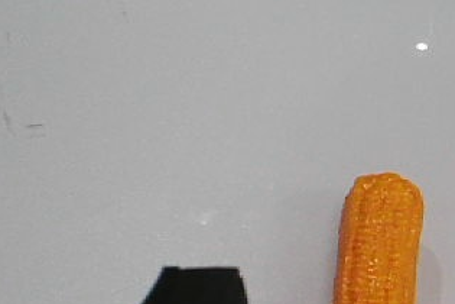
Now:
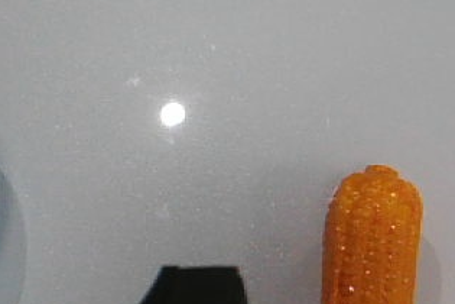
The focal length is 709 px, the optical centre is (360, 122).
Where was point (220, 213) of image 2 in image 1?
[249, 220]
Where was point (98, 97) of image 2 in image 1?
[152, 136]
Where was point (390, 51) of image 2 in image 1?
[397, 109]
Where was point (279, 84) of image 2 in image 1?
[303, 130]
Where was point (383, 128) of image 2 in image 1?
[391, 162]
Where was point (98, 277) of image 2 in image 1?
[141, 264]
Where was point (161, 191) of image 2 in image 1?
[199, 203]
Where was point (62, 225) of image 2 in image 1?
[114, 225]
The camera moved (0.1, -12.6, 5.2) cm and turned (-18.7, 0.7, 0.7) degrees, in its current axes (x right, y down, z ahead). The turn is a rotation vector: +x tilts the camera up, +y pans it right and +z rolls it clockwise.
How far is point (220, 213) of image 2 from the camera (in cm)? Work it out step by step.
Same point in image 1: (249, 220)
Lens distortion: small
With the camera's turn undone = (249, 220) rotated by (18.7, -0.7, -0.7) degrees = (239, -12)
Shift in y = -12 − 213 = -225 px
Pixels from centre = -12 − 122 = -134 px
Depth = (focal length × move down − pixels from centre × move ahead) / shift = (709 × (-12.6) − (-134) × 5.2) / (-225) = (-8933.4 − (-696.8)) / (-225) = -8236.6 / (-225) = 36.6 cm
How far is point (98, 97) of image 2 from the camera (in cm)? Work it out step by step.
Same point in image 1: (152, 136)
Lens distortion: small
With the camera's turn undone = (152, 136) rotated by (18.7, -0.7, -0.7) degrees = (131, -100)
Shift in y = -100 − 97 = -197 px
Pixels from centre = -100 − 122 = -222 px
Depth = (focal length × move down − pixels from centre × move ahead) / shift = (709 × (-12.6) − (-222) × 5.2) / (-197) = (-8933.4 − (-1154.4)) / (-197) = -7779 / (-197) = 39.5 cm
